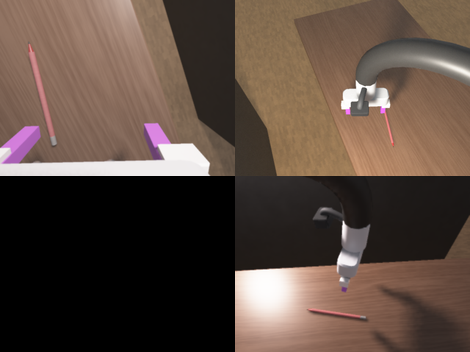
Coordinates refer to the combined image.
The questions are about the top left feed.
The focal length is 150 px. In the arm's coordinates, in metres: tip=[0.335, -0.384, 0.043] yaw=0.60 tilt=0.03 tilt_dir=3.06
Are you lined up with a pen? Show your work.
Pen: pixel (41, 94)
Where the gripper would land: (100, 102)
Offset right in the image ≈ -0.075 m
Offset up in the image ≈ 0.015 m
Image right, in the arm's axes = (cos(yaw), sin(yaw)) = (cos(0.60), sin(0.60)) = (0.825, 0.565)
Image up, in the arm's axes = (-sin(yaw), cos(yaw)) = (-0.565, 0.825)
Move = offset right × image right + offset up × image up = -0.075 × (0.825, 0.565) + 0.015 × (-0.565, 0.825) = (-0.070, -0.030) m
New position = tip + move = (0.335, -0.384) + (-0.070, -0.030) = (0.265, -0.414) m
Distance to move = √((-0.070)² + (-0.030)²) = 0.076 m
Lined up (within 0.02 m)? 0.076 ≥ 0.02, so no
